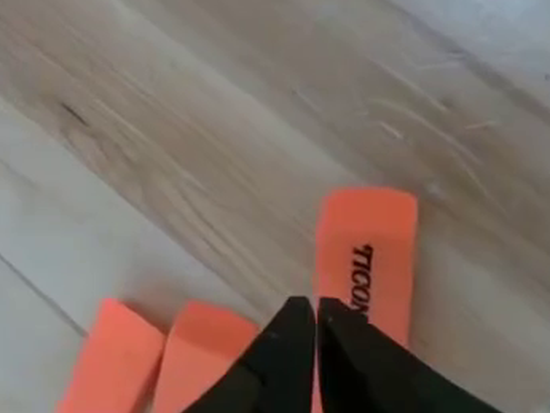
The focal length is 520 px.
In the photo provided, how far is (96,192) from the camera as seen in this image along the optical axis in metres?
0.14

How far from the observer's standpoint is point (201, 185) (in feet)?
0.44

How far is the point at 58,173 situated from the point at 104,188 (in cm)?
1.6

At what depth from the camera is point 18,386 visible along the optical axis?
0.17m

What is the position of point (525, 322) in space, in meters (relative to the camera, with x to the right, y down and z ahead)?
(0.055, 0.026, 0.113)

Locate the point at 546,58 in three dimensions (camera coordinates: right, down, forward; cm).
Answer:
(5.4, -2.9, 10.5)

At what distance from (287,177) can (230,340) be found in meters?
0.04

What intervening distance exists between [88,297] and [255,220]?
0.06 meters

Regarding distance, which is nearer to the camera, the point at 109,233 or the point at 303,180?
the point at 303,180

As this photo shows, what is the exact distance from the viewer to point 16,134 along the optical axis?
0.493 ft

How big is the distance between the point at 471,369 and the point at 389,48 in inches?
2.94

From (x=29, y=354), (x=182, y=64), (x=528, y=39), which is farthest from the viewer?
(x=29, y=354)

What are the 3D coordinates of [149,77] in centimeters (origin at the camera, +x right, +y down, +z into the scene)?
(-3.2, -3.3, 13.4)

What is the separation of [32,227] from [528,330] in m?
0.14

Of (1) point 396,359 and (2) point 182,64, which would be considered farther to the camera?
(2) point 182,64

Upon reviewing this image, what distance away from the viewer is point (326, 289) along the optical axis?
0.12 metres

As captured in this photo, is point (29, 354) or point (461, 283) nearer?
point (461, 283)

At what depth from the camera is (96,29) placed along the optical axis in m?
0.14

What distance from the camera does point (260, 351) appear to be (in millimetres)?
77

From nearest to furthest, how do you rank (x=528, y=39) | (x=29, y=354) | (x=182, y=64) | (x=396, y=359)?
1. (x=396, y=359)
2. (x=528, y=39)
3. (x=182, y=64)
4. (x=29, y=354)

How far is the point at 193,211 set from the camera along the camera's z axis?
0.14 m

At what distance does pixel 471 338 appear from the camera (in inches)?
4.62

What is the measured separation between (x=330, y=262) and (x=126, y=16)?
8.1 centimetres
